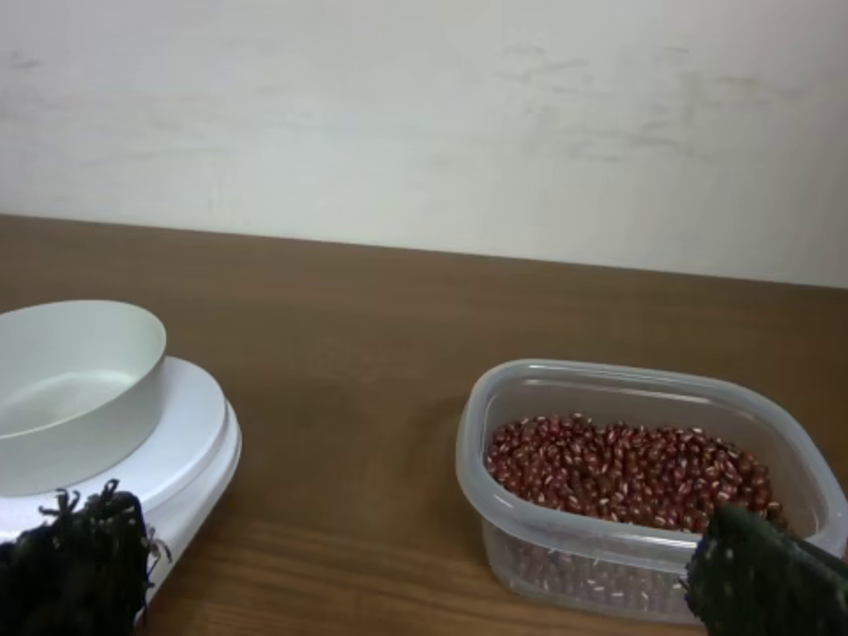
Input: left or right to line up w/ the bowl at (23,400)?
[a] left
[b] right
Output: [a]
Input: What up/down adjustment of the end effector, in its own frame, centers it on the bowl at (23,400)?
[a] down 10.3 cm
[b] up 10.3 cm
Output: [a]
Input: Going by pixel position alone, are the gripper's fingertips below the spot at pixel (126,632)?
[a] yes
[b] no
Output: [b]
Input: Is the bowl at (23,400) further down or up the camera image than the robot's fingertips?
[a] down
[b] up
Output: [b]
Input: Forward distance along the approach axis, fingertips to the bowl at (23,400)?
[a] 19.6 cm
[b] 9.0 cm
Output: [a]
